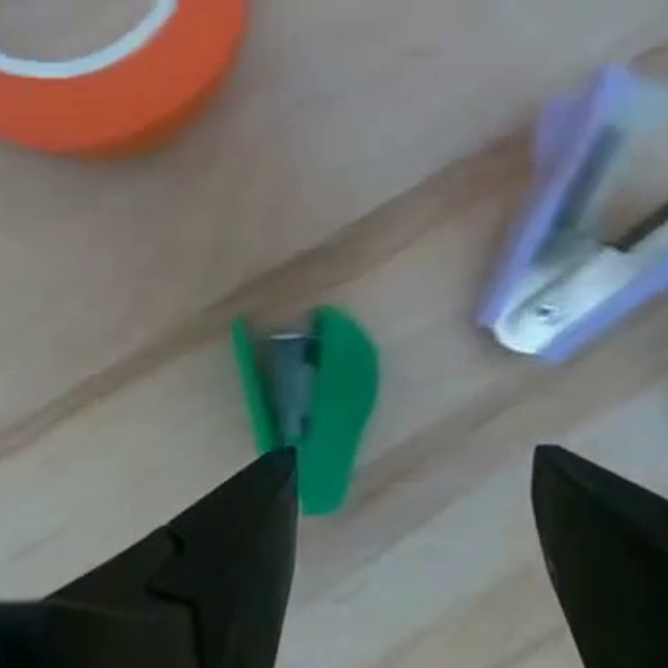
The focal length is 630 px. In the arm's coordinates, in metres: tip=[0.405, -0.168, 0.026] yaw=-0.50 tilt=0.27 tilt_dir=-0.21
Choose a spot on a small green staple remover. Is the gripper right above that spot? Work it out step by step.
Small green staple remover: at (304, 398)
Spot straight below the gripper: (367, 411)
Error right in the picture ~ -0.016 m
Error up in the picture ~ 0.010 m
Picture right, in the arm's axes = (cos(yaw), sin(yaw)) = (cos(-0.50), sin(-0.50)) = (0.878, -0.479)
Picture up, in the arm's axes = (-sin(yaw), cos(yaw)) = (0.479, 0.878)
Move = error right * picture right + error up * picture up = -0.016 * (0.878, -0.479) + 0.010 * (0.479, 0.878) = (-0.009, 0.016) m
Target = tip + move = (0.405, -0.168) + (-0.009, 0.016) = (0.396, -0.152) m
Distance to move = sqrt((-0.009)**2 + 0.016**2) = 0.018 m
Lined up (within 0.02 m)? 0.018 < 0.02, so yes
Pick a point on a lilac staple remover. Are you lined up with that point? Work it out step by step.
Lilac staple remover: at (552, 302)
Spot straight below the gripper: (367, 411)
Error right in the picture ~ 0.034 m
Error up in the picture ~ 0.025 m
Picture right, in the arm's axes = (cos(yaw), sin(yaw)) = (cos(-0.50), sin(-0.50)) = (0.878, -0.479)
Picture up, in the arm's axes = (-sin(yaw), cos(yaw)) = (0.479, 0.878)
Move = error right * picture right + error up * picture up = 0.034 * (0.878, -0.479) + 0.025 * (0.479, 0.878) = (0.042, 0.006) m
Target = tip + move = (0.405, -0.168) + (0.042, 0.006) = (0.447, -0.162) m
Distance to move = sqrt(0.042**2 + 0.006**2) = 0.042 m
Lined up (within 0.02 m)? 0.042 >= 0.02, so no
